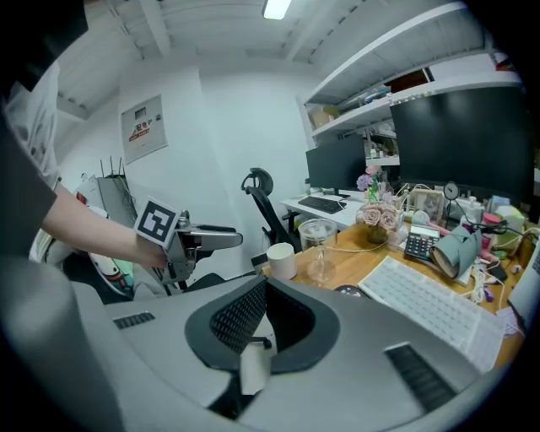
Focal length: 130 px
From the camera, how far is point [340, 110] (cm)?
Measured from the camera, point [340, 110] is 126.0 cm away.
Given point [226, 240] and the cup at [281, 260], return the one closer to the camera.
Between point [226, 240] and the cup at [281, 260], the one more in the foreground is point [226, 240].
Is point [364, 228] nearer than 24 cm to the camera or not?
no
farther from camera: point [159, 243] than point [288, 110]?
no
Distance of point [232, 116] from the lens (cm)?
The range from the camera to point [232, 116] is 103.9 cm.
